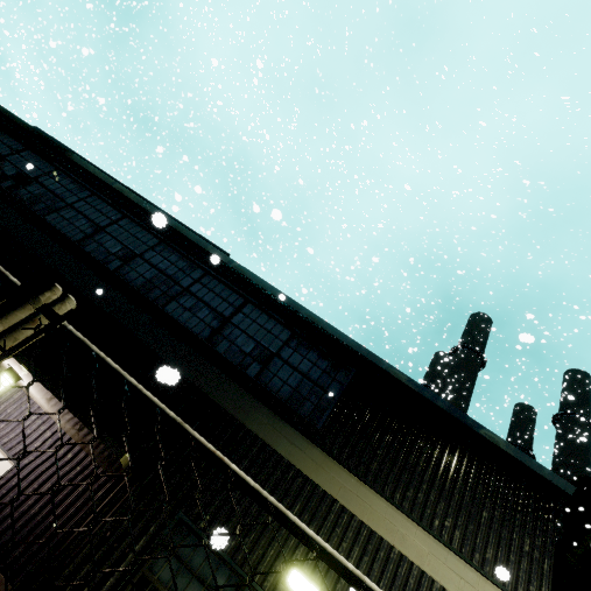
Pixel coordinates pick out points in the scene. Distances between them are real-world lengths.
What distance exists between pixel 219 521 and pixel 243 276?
4.64 meters

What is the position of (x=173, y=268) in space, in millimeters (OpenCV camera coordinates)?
(-2801, -623, 8350)

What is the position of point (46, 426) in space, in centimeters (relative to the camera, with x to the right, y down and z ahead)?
(-502, 260, 752)

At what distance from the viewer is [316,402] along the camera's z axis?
712cm

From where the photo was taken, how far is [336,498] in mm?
6047

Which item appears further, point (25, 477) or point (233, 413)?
point (25, 477)

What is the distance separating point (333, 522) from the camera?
5831 millimetres

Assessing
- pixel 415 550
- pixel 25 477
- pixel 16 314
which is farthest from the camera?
pixel 25 477

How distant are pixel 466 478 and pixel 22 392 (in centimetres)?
878

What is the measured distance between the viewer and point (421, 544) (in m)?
5.93

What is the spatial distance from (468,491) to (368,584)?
663cm

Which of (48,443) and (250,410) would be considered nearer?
(250,410)

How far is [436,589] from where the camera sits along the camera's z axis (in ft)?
18.5

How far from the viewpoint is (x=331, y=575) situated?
214 inches

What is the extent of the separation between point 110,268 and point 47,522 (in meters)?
4.68

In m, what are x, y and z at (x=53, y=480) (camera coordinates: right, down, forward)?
(-4.50, 3.40, 7.00)

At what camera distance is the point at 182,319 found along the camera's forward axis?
24.8 feet

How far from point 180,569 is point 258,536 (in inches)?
42.7

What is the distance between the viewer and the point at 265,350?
24.8 feet

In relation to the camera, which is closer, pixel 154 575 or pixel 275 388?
pixel 154 575

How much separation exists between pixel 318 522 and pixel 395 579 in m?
1.25

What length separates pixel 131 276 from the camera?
26.1 feet

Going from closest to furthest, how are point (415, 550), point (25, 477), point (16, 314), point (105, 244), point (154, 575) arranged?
point (16, 314) < point (154, 575) < point (415, 550) < point (25, 477) < point (105, 244)
